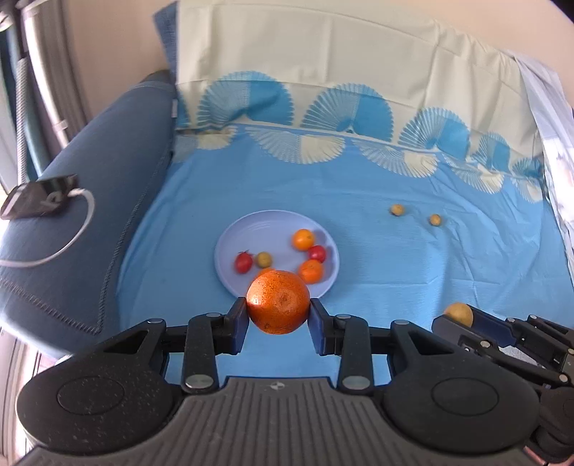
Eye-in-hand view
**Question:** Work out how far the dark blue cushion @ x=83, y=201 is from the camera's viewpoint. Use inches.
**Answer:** about 11.6 inches

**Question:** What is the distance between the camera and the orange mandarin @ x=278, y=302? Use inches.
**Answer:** about 5.0 inches

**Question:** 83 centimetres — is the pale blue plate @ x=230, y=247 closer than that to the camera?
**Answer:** yes

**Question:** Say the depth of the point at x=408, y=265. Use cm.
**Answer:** about 45.1 centimetres

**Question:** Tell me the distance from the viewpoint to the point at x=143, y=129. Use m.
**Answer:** about 0.480 metres

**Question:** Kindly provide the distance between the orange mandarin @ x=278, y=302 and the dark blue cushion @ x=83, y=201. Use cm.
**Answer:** about 33.3 centimetres

